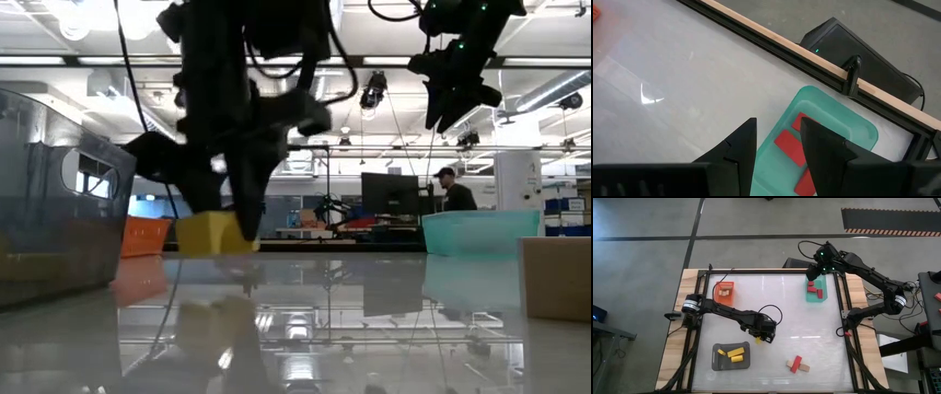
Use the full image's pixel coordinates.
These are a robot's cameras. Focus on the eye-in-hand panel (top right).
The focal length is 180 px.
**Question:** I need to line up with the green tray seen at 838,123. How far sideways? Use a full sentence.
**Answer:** Laterally, the green tray seen at 838,123 lies away from the gripper tips by 12.3 cm to the right.

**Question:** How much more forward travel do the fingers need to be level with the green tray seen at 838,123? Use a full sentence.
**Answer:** The gripper's remaining advance to be level with the green tray seen at 838,123 is 19.0 cm.

